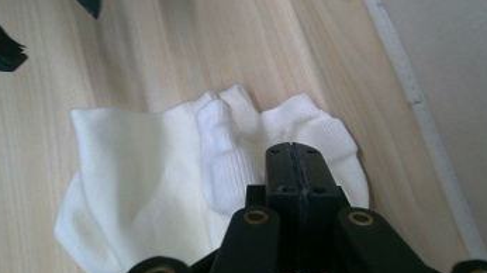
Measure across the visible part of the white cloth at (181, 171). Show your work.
Actual size: about 15.3 cm
Edges: (61, 208), (341, 123)
Apparent size = sqrt((341 - 61)^2 + (208 - 123)^2) = 293 px
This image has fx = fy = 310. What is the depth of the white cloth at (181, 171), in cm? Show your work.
Distance = focal length * actual size / apparent size = 310 * 15.3 / 293 = 16.2 cm
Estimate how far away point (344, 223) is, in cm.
6.7
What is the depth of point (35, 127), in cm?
17.5
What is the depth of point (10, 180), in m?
0.17
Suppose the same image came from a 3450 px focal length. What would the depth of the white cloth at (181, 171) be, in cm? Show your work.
Distance = focal length * actual size / apparent size = 3450 * 15.3 / 293 = 180.2 cm
